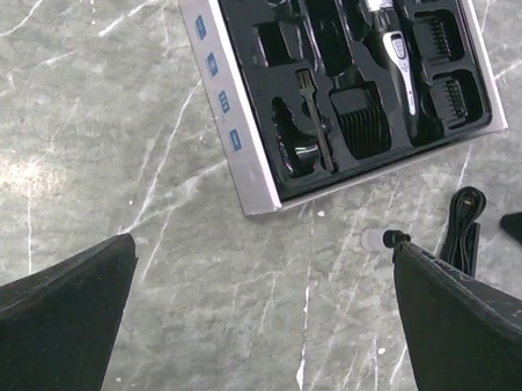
If someone accidentally deleted half the image and the black-and-silver clipper survived, which half went, right or left?
left
In standard image coordinates, is the x value of the black-and-silver clipper less than half the image width?
no
